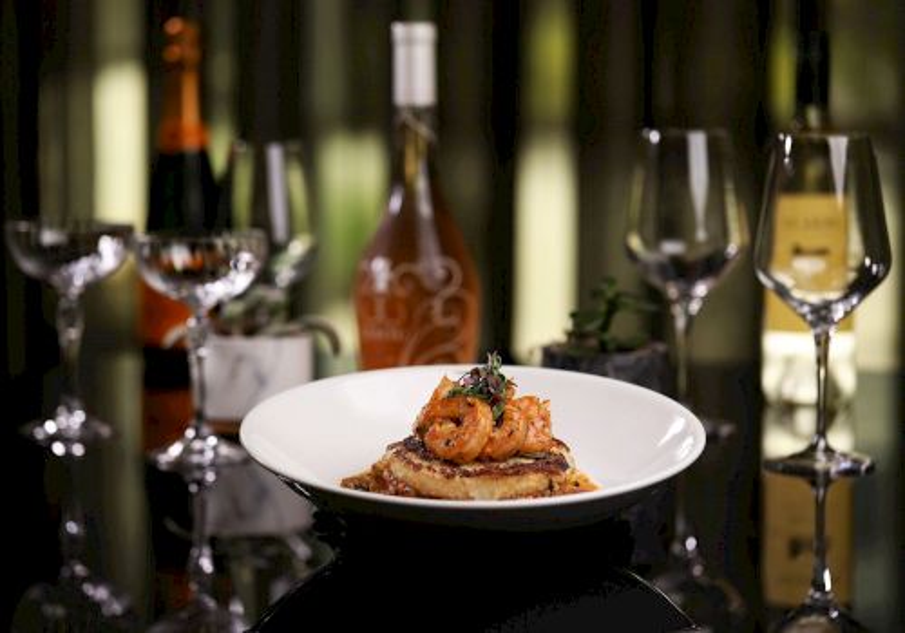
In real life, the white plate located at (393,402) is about 0.9 ft long.
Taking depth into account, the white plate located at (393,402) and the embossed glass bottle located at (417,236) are 1.2 ft apart.
